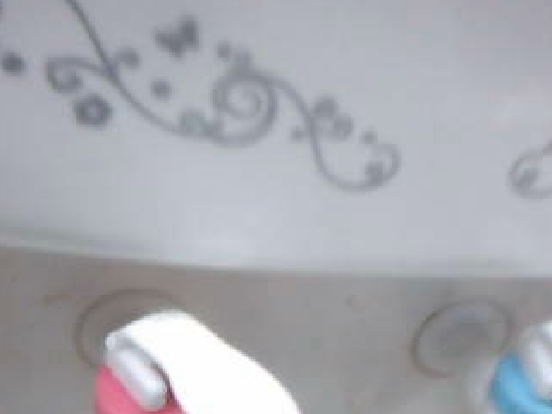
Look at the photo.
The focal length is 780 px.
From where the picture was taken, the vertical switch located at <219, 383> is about 15.4 centimeters away.
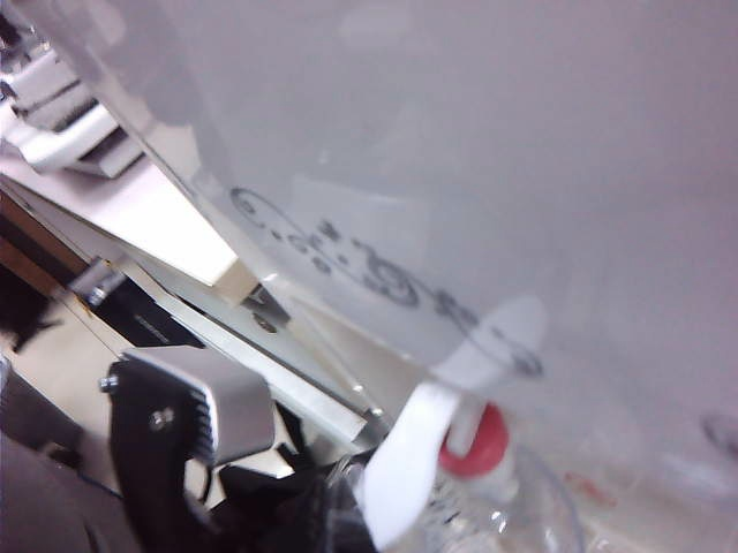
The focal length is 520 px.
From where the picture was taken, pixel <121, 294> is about 138.4 centimeters away.
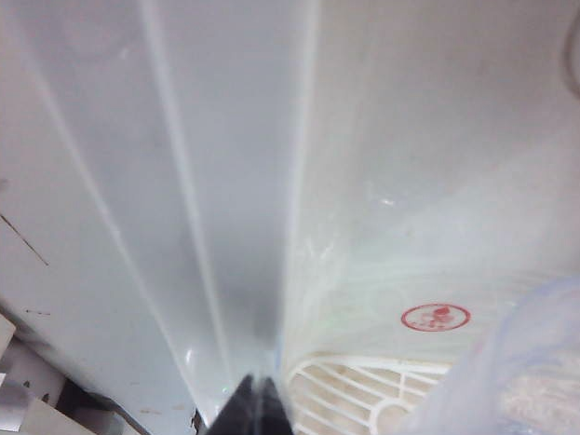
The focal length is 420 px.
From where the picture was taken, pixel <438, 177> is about 10.8 centimeters away.
